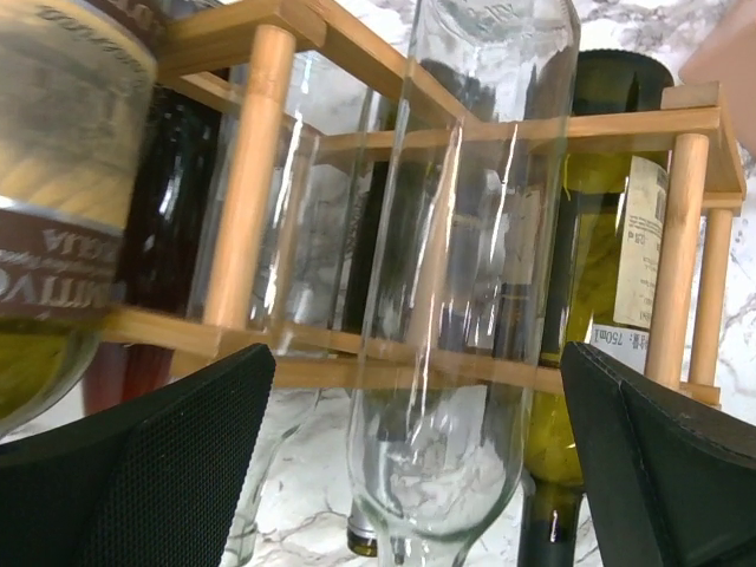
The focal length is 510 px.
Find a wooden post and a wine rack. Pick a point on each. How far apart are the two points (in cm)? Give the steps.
Wooden post: at (718, 215), depth: about 27.4 cm
Wine rack: at (253, 32), depth: about 16.2 cm
Offset across the image: about 21.4 cm
Depth offset = 27.4 - 16.2 = 11.2 cm
Total distance = sqrt(offset across the image^2 + depth offset^2) = sqrt(21.4^2 + 11.2^2) = 24.2 cm
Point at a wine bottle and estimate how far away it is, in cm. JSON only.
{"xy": [44, 62], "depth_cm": 12.9}
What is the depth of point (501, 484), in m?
0.186
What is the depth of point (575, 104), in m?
0.242
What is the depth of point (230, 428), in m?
0.118
